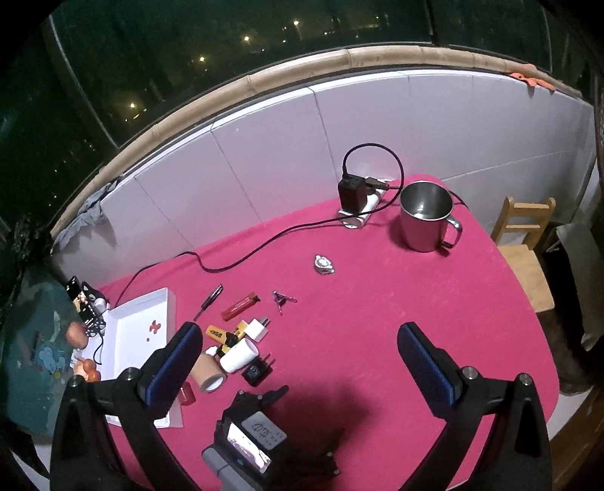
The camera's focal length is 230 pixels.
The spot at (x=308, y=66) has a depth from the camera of 32.5 centimeters.
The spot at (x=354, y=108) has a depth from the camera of 36.5 centimeters.
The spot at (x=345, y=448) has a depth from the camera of 23.9 centimeters.
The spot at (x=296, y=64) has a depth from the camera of 32.1 centimeters.
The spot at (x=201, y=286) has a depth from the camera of 48.0 centimeters.
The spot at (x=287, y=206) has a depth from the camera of 51.3 centimeters.
